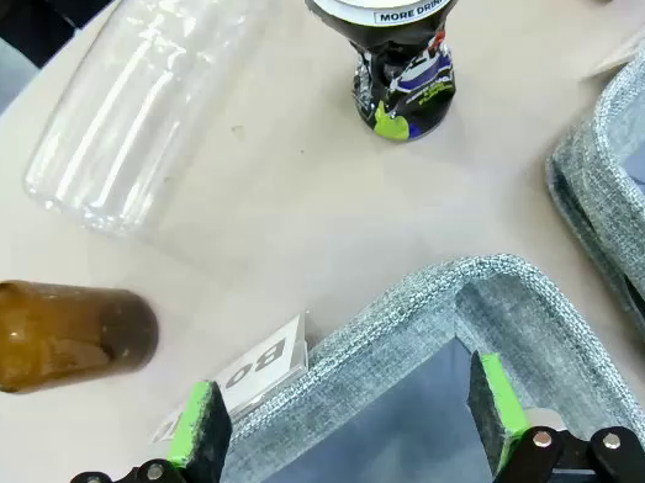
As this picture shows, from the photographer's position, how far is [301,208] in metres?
0.261

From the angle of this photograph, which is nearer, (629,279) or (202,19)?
(629,279)

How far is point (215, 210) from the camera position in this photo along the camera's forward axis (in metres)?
0.270

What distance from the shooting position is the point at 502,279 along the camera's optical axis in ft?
0.558

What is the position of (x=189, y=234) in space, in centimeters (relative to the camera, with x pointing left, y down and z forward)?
(8.3, -0.5, 27.1)

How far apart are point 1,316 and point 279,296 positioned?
15.1cm

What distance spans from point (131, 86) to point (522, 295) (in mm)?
289

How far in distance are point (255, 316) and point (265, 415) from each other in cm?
9.1

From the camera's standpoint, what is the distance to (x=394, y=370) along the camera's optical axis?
23.2 centimetres

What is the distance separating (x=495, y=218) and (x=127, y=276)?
0.231 m

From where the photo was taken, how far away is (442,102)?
23.4 centimetres

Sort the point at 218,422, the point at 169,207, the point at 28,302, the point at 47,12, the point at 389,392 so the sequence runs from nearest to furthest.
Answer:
the point at 218,422 → the point at 28,302 → the point at 389,392 → the point at 169,207 → the point at 47,12

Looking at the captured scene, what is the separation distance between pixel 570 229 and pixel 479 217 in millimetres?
57

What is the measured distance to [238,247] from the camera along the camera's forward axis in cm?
26.4

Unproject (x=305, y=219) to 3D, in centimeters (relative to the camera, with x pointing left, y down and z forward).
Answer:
(1.0, -1.3, 26.0)

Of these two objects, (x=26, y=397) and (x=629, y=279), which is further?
(x=26, y=397)

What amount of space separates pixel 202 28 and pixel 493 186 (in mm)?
228

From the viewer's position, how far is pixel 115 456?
0.259 meters

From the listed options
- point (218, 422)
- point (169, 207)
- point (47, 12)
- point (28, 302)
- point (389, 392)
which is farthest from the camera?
point (47, 12)

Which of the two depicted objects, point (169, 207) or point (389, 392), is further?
point (169, 207)

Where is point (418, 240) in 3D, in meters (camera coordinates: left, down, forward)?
(-0.054, -0.001, 0.247)

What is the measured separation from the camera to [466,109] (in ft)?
0.832

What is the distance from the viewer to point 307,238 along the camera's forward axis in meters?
0.258
